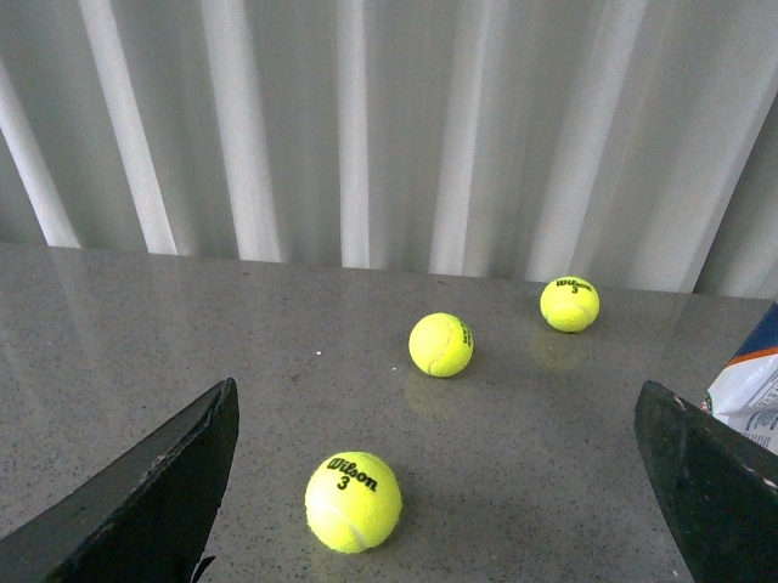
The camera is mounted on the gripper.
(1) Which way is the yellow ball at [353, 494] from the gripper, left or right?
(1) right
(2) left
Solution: (2)
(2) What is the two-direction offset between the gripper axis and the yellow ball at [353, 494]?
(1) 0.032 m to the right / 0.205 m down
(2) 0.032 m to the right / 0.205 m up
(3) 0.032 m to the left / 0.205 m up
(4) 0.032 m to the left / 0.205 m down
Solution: (4)
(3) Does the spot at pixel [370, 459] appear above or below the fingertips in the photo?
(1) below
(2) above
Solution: (1)
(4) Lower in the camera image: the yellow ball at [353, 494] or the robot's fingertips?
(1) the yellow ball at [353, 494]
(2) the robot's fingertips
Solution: (1)
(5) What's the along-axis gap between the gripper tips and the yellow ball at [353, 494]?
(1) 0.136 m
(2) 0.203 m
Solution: (1)
